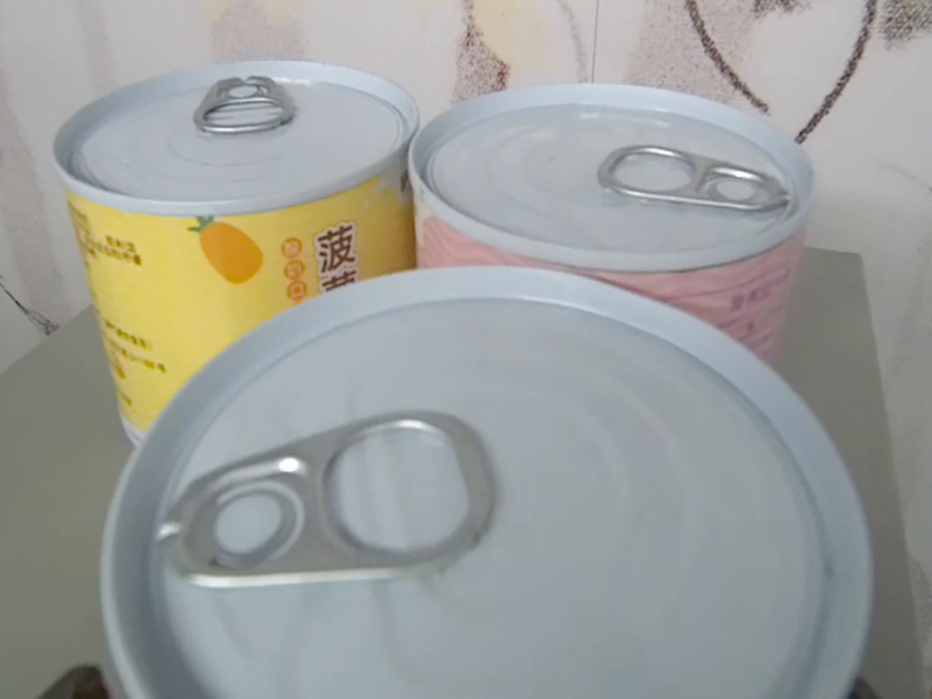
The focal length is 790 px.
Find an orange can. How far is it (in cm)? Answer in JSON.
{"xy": [476, 558], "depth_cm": 7.6}
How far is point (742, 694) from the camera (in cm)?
6.4
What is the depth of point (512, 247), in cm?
12.6
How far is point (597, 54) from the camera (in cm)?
34.0
